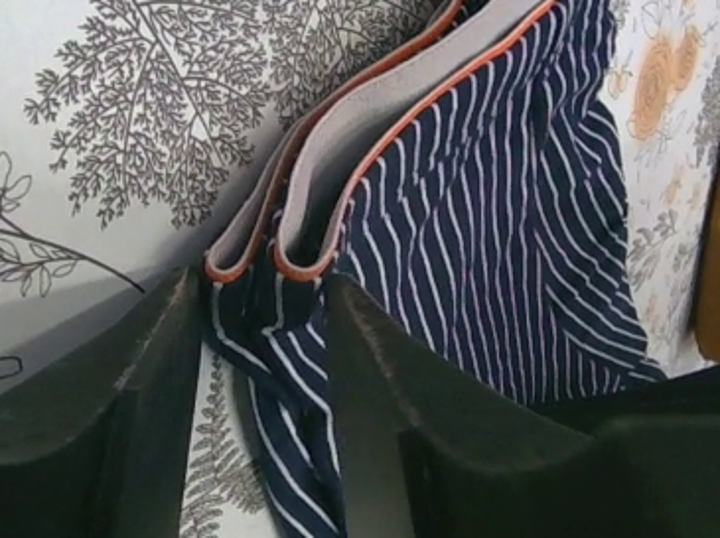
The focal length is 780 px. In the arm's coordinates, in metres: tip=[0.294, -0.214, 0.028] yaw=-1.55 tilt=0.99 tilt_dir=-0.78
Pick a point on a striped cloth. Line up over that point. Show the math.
Striped cloth: at (482, 215)
Going straight down, the gripper lands at: (259, 287)
Gap right in the image ≈ 0.098 m
Gap up in the image ≈ -0.008 m, ignoring height (the point only appears above the landing spot because of the viewpoint)
Image right, in the arm's axes = (cos(yaw), sin(yaw)) = (cos(-1.55), sin(-1.55)) = (0.021, -1.000)
Image up, in the arm's axes = (-sin(yaw), cos(yaw)) = (1.000, 0.021)
Move = gap right × image right + gap up × image up = 0.098 × (0.021, -1.000) + (-0.008) × (1.000, 0.021) = (-0.006, -0.098) m
New position = tip + move = (0.294, -0.214) + (-0.006, -0.098) = (0.288, -0.312) m
Distance to move = √((-0.006)² + (-0.098)²) = 0.098 m
Lined up before moving (within 0.02 m)? 0.098 ≥ 0.02, so no
